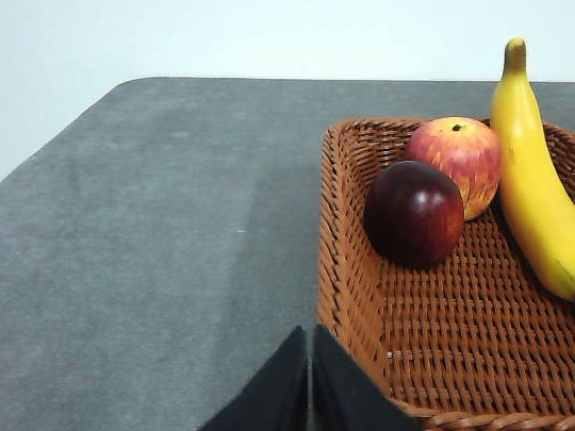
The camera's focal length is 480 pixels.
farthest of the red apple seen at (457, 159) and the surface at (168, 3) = surface at (168, 3)
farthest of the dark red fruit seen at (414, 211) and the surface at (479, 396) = dark red fruit seen at (414, 211)
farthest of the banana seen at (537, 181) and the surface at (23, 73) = surface at (23, 73)
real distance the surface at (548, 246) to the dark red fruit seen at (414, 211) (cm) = 8.1
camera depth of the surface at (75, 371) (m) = 0.261
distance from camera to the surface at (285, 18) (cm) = 65.8
